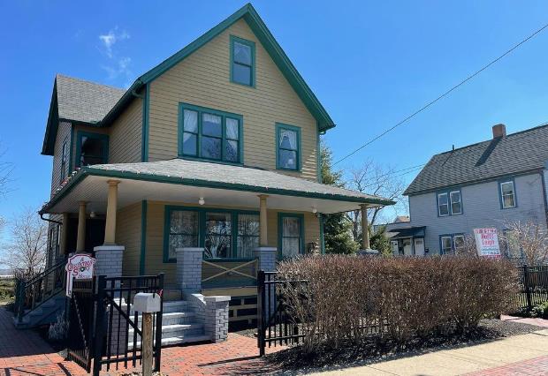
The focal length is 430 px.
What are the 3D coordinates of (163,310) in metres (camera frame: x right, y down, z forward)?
(-2.37, 2.64, 9.34)

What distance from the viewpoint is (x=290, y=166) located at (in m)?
15.4

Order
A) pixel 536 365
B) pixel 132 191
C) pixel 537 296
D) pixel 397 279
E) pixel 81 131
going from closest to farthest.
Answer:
1. pixel 536 365
2. pixel 397 279
3. pixel 132 191
4. pixel 537 296
5. pixel 81 131

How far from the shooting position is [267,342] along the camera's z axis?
8734 mm

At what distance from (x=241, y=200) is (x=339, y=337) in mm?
6186

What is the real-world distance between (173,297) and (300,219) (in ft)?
21.1

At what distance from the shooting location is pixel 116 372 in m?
6.47

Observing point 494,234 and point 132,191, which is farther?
point 494,234

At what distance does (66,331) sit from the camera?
31.5 ft

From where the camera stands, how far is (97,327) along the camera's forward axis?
6086mm

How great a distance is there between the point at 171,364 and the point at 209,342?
182cm

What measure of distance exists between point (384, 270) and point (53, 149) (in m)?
18.2

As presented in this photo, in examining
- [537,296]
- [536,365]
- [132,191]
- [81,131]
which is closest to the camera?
[536,365]

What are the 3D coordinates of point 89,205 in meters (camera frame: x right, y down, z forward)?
(-5.85, 0.55, 13.75)

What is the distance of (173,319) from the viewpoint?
9062 mm

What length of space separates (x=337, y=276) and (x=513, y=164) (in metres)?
21.6

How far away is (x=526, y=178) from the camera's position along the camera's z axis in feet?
77.4

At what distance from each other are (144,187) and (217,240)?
3.51m

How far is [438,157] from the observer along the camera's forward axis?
3148cm

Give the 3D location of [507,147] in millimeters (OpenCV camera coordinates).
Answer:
(14292, -2459, 26484)

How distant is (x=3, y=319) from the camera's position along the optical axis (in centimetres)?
1317

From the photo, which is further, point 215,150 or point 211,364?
point 215,150

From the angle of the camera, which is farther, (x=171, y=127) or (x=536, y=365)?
(x=171, y=127)
